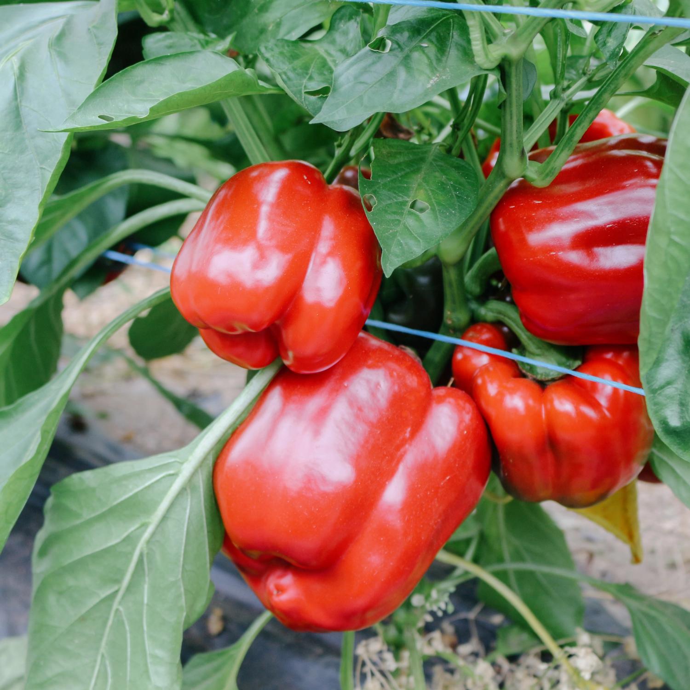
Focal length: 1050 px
Between the leaf with holes at <162, 89> and the yellowing leaf at <619, 517>, the one that comes first in depth is the leaf with holes.
Seen from the camera, the thick green stalk at <599, 103> lies at a depth of 347 mm.
The ripe red pepper at <347, 485> has a depth from the camera of 367 mm.
Looking at the spot at pixel <6, 126> and the spot at pixel <22, 556>, what sits nearer the lens is the spot at pixel <6, 126>.
Along the camera's viewing axis, the spot at pixel <227, 430> is 397 mm out.
The depth of the spot at pixel <490, 353> is 392 mm.
The real-world distance between the leaf with holes at <162, 89> and the ripe red pepper at <347, 485> is approximately 148 mm.
